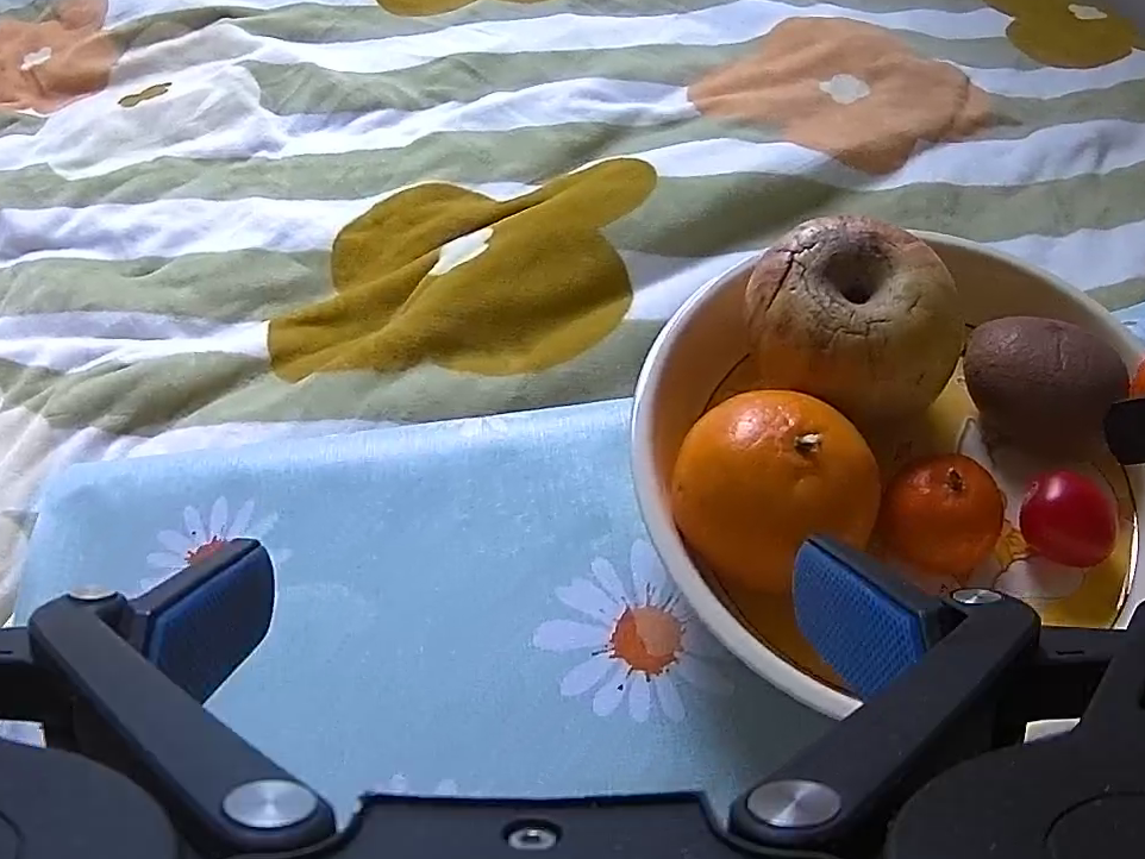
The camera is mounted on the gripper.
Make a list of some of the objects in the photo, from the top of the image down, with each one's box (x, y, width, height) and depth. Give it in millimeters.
1. brown kiwi: [963, 316, 167, 138], 261 mm
2. orange fruit: [670, 390, 211, 205], 229 mm
3. orange fruit: [876, 454, 130, 124], 237 mm

